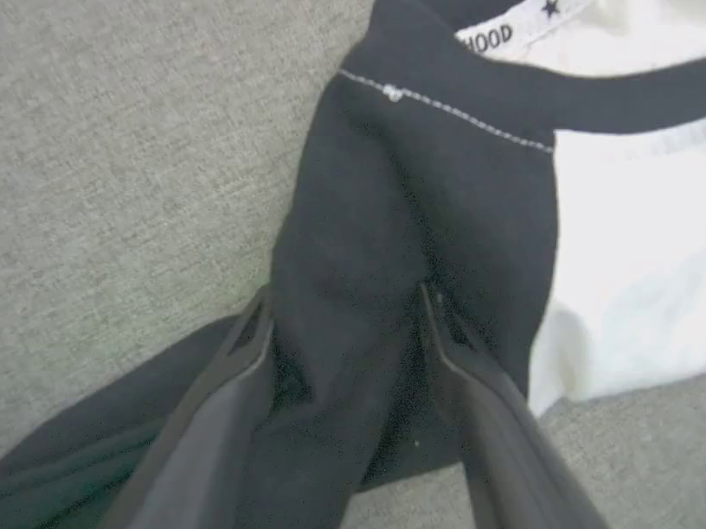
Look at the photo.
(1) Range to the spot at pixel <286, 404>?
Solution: 102 mm
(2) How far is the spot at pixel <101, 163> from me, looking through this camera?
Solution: 107 mm
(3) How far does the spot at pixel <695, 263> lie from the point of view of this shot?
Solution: 121 mm
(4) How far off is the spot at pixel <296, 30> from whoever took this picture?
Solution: 117 mm
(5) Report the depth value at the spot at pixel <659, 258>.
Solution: 119 mm
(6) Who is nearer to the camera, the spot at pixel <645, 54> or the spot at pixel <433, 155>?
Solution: the spot at pixel <433, 155>
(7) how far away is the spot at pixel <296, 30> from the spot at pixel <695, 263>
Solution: 131 mm
